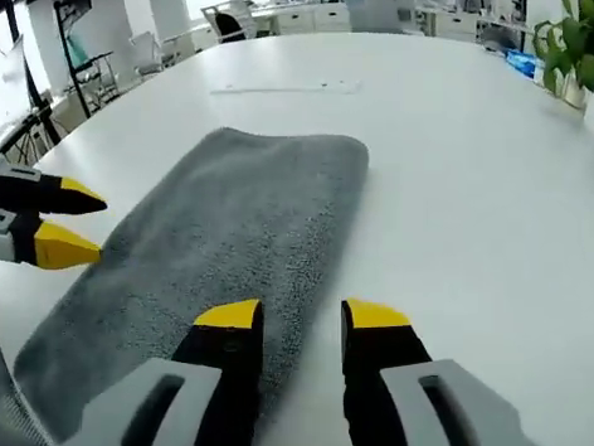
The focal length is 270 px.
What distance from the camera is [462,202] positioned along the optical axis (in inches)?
7.75

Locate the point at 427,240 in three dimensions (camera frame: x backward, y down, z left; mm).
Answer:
(-181, 15, -96)

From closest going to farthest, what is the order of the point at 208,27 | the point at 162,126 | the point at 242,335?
the point at 242,335 → the point at 162,126 → the point at 208,27

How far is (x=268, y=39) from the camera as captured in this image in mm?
822

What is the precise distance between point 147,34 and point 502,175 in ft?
12.196

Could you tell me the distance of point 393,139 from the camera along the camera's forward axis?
10.64 inches

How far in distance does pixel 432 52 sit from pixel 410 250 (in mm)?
628

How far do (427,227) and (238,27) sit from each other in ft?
8.926

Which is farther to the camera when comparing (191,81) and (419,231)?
(191,81)

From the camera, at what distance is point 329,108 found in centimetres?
33.7

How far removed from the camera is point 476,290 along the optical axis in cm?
14.6

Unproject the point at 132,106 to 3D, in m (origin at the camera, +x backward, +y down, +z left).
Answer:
(-0.526, -0.277, 0.416)

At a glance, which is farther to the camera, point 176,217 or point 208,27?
point 208,27

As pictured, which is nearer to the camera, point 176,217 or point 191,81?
point 176,217

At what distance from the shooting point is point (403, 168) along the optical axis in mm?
235

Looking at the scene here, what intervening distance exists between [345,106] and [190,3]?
5.443 meters

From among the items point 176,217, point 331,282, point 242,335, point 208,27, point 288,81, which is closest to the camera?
point 242,335

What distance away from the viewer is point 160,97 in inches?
20.49

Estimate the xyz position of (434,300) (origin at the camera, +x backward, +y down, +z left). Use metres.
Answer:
(-0.150, 0.053, -0.088)

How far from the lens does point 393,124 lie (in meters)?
0.290

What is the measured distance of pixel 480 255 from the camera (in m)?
0.162

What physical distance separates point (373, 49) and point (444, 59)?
18.8cm

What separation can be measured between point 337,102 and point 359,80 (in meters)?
0.108
